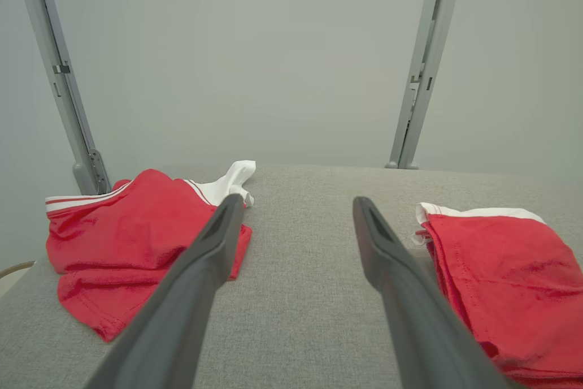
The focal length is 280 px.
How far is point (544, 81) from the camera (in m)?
0.74
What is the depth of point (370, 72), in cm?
76.1
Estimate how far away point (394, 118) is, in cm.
82.2
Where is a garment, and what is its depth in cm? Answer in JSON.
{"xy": [526, 302], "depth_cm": 21.2}
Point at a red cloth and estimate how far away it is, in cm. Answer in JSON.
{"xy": [122, 232], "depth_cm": 28.7}
